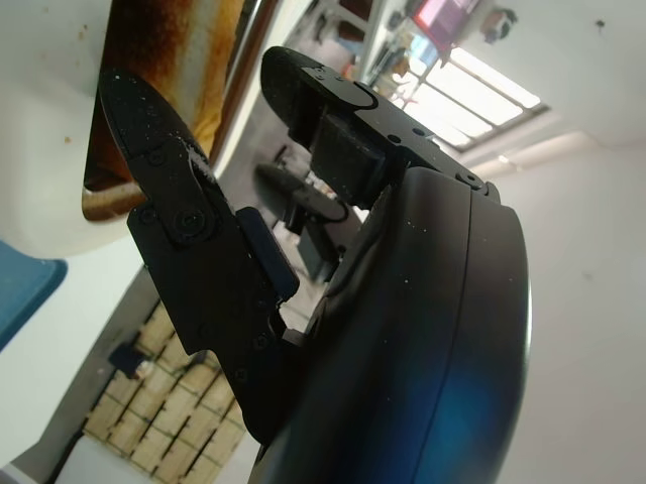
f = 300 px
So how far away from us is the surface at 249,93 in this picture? 0.5 ft
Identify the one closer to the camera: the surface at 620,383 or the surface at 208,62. The surface at 208,62
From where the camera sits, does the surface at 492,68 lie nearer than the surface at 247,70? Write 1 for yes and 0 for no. 0
